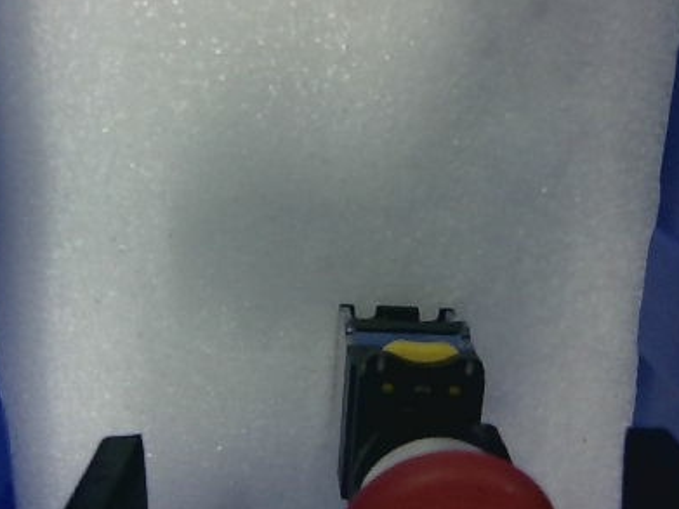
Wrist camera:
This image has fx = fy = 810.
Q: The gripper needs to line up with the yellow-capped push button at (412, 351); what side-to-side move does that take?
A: Right 0.3 inches
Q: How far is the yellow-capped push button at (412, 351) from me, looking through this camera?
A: 6.5 inches
